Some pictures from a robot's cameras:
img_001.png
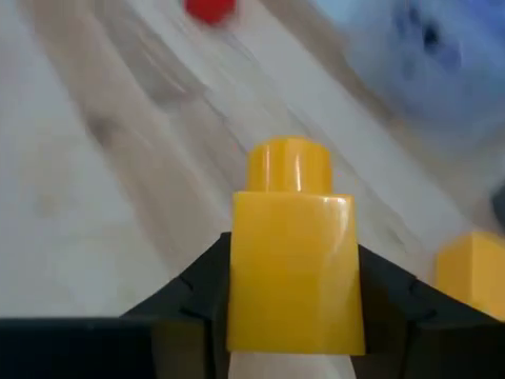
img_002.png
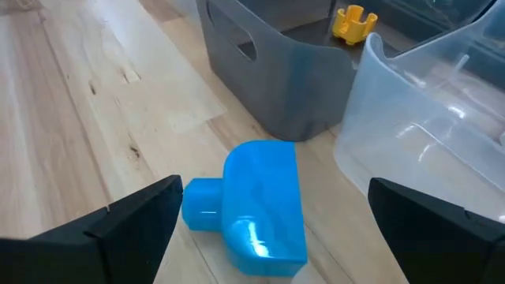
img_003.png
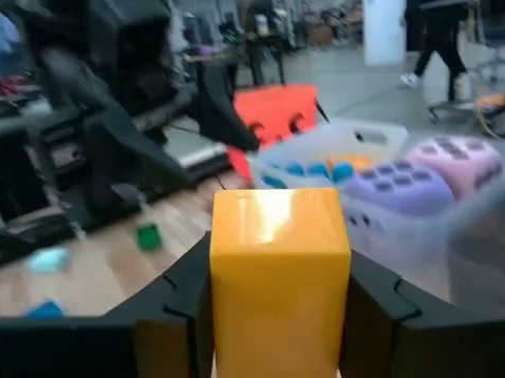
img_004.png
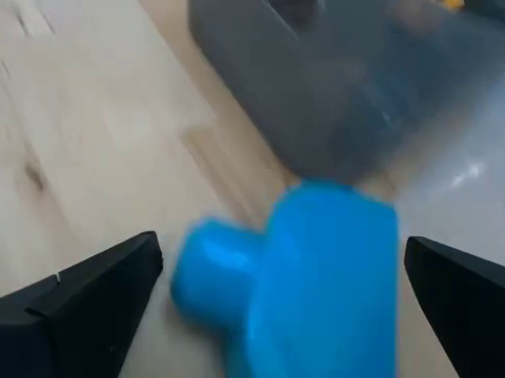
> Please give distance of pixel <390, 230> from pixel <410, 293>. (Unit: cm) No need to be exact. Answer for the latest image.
4 cm
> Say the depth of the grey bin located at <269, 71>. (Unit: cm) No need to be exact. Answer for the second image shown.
14 cm
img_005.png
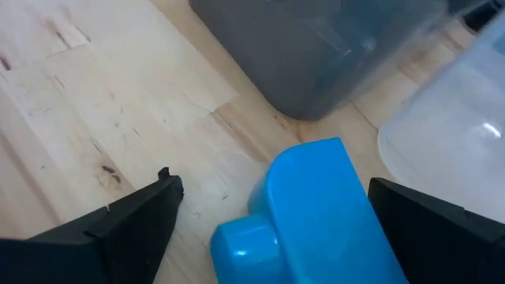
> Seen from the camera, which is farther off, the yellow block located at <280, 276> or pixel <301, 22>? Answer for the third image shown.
Pixel <301, 22>
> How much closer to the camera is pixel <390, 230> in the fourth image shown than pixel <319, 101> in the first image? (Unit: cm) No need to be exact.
16 cm
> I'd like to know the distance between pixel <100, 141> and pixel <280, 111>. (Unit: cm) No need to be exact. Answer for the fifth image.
8 cm
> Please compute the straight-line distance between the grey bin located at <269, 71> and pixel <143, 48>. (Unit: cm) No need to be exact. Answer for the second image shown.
16 cm
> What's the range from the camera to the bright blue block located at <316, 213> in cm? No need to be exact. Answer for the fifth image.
8 cm
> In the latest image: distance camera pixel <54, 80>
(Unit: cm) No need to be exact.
11 cm
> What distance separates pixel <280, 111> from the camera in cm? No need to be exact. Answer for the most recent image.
13 cm
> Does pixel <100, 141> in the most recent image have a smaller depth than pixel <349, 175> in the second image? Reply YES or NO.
YES
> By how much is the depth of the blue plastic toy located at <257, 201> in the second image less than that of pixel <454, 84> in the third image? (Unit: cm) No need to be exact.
325 cm
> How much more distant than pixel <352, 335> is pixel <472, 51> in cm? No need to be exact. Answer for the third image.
325 cm
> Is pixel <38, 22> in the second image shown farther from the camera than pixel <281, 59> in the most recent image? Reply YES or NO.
YES
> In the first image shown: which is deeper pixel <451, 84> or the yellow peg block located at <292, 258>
Pixel <451, 84>
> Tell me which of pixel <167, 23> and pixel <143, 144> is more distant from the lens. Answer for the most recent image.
Pixel <167, 23>
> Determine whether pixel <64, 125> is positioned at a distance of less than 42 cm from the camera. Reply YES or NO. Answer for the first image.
YES
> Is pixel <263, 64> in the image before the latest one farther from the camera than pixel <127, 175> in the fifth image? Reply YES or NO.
YES
